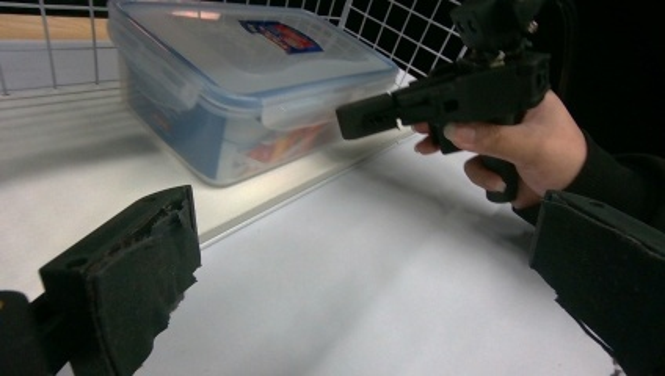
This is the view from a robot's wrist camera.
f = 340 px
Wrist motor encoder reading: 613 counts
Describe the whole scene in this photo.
A clear plastic container with a blue-rimmed lid sits on a pale surface in front of a white wire grid. On the right, a hand in a dark sleeve holds a black, pistol-shaped device pointing left. Two dark gripper jaws with ragged edges show at the lower left and right.

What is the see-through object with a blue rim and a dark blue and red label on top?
A lidded plastic storage container

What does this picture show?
It shows a hand holding a black pistol-shaped device beside a clear lidded plastic container, seen from between two dark gripper jaws.

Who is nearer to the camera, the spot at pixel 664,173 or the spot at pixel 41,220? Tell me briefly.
The spot at pixel 41,220 is closer.

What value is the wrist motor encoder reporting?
The wrist motor encoder reads 613 counts.

